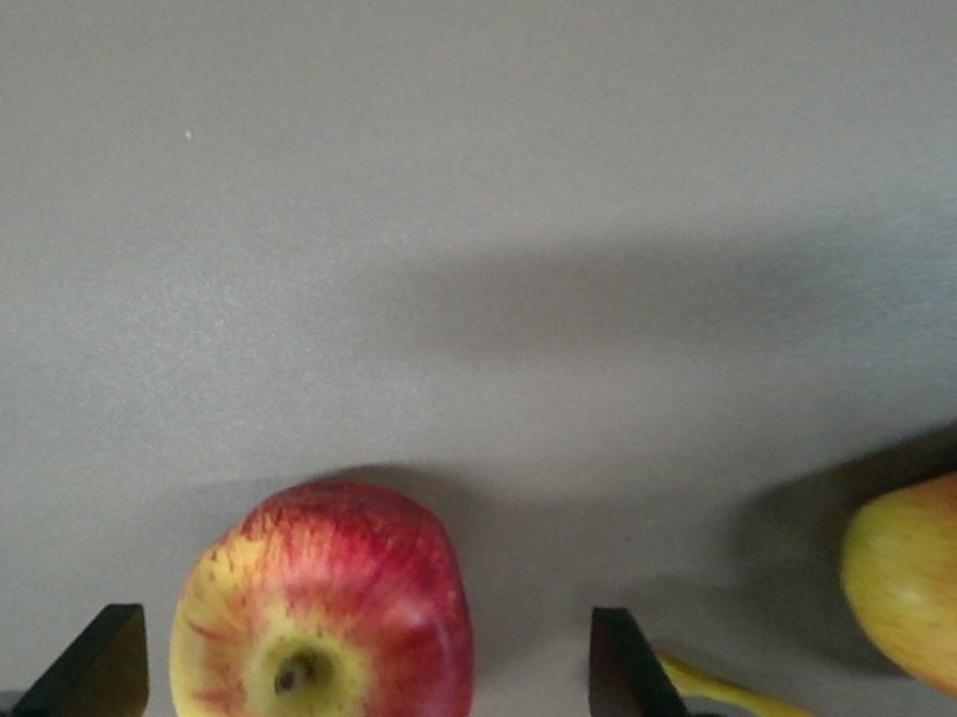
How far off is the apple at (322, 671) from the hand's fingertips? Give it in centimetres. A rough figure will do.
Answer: approx. 1 cm
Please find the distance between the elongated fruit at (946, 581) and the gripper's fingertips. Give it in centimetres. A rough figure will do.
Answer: approx. 13 cm
